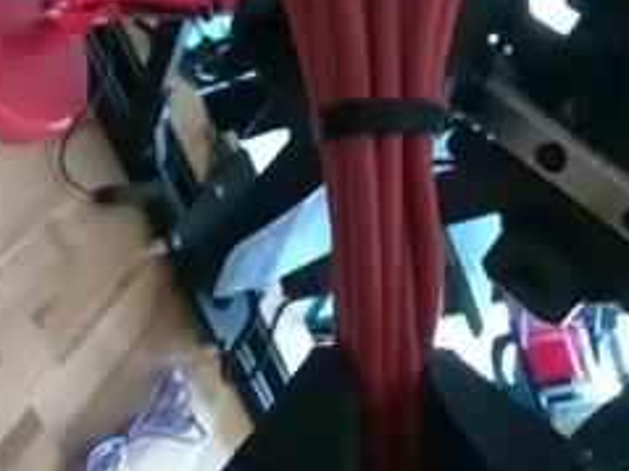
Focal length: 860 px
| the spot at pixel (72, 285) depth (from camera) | 62 cm |
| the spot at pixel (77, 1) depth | 44 cm |
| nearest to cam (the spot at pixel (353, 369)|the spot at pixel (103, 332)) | The spot at pixel (353, 369) |
